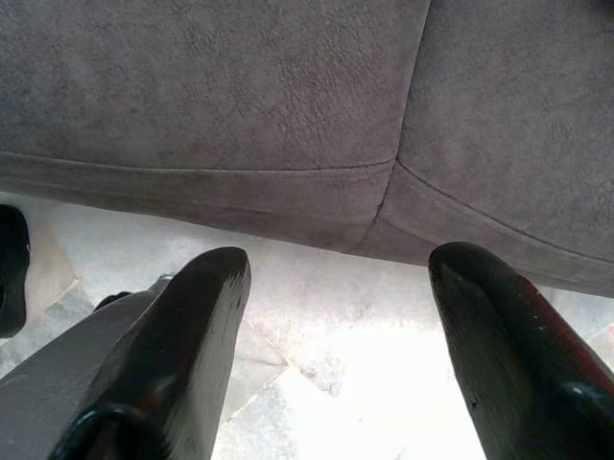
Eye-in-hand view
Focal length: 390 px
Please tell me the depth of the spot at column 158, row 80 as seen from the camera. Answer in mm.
around 213 millimeters
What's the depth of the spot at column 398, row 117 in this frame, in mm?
around 250 millimeters
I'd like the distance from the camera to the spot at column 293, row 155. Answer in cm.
around 24.8 centimeters
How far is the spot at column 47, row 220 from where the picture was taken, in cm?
around 58.6 centimeters
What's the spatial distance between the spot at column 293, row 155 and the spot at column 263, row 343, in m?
around 0.450 meters
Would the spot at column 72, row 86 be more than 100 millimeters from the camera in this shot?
yes
